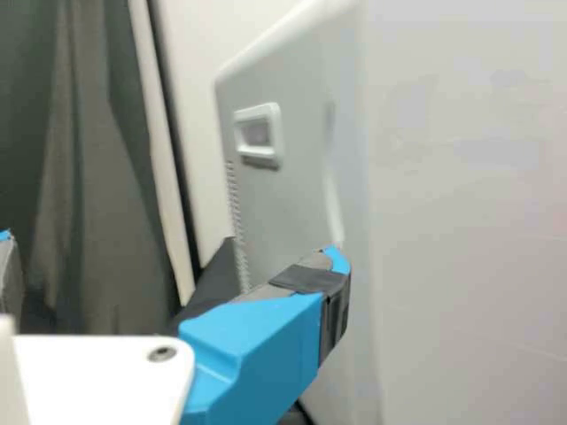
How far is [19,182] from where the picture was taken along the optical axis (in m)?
0.87

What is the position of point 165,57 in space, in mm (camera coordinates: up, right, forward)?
(377, -281, 966)

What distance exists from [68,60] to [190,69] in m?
0.25

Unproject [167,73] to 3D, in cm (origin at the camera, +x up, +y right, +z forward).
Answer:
(34.2, -27.7, 97.4)

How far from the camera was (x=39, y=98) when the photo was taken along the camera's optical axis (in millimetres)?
868

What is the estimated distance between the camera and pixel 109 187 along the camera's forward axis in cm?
87.1

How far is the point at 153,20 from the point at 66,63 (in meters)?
0.25

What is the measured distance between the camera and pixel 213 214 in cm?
99.1

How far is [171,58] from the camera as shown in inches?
37.59

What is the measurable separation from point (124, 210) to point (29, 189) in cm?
20.7

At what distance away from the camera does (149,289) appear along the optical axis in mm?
913

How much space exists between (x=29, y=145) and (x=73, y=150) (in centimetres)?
10.4

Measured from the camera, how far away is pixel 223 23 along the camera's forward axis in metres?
0.84

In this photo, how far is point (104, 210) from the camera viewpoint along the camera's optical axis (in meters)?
0.87

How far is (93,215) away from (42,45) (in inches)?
14.83

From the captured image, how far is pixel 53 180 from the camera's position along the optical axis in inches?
33.91

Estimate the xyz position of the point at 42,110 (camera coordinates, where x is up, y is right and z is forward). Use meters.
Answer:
(0.225, -0.520, 0.873)
